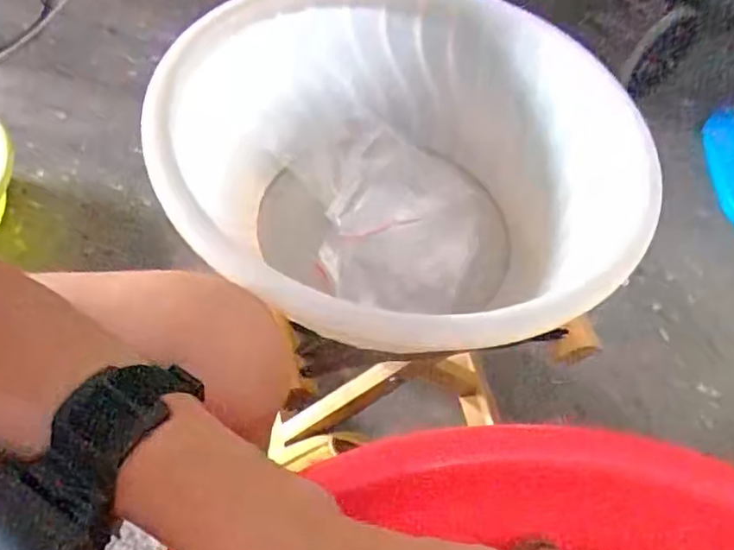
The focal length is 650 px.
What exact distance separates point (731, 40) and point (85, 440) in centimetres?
122.3

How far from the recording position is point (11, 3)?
40.72 inches

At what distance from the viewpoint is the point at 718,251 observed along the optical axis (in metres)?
0.914

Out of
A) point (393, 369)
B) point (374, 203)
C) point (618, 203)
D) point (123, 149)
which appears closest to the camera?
point (374, 203)

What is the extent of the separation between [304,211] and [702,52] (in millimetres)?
855

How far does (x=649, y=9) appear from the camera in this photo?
1129 millimetres

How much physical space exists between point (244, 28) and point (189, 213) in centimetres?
23.0

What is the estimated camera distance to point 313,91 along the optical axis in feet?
2.051

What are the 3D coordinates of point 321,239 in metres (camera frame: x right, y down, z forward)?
(-0.037, -0.028, 0.525)

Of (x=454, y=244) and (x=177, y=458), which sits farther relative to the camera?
(x=454, y=244)

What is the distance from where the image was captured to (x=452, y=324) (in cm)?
38.7

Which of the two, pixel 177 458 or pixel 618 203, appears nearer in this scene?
pixel 177 458

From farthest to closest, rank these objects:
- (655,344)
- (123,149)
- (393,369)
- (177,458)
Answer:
1. (123,149)
2. (655,344)
3. (393,369)
4. (177,458)

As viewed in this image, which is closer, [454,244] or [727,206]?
[454,244]

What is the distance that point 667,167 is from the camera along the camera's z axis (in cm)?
100.2

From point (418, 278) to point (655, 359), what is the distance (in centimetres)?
47.1

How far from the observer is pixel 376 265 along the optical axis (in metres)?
0.520

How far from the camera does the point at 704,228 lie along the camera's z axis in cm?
94.2

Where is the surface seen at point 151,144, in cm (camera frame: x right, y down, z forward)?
(-13.8, -8.3, 41.8)

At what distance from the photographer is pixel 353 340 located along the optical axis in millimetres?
451

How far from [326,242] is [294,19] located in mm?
194

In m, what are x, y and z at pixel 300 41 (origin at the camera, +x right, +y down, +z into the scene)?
(-0.058, -0.204, 0.578)

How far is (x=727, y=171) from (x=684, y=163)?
66 millimetres
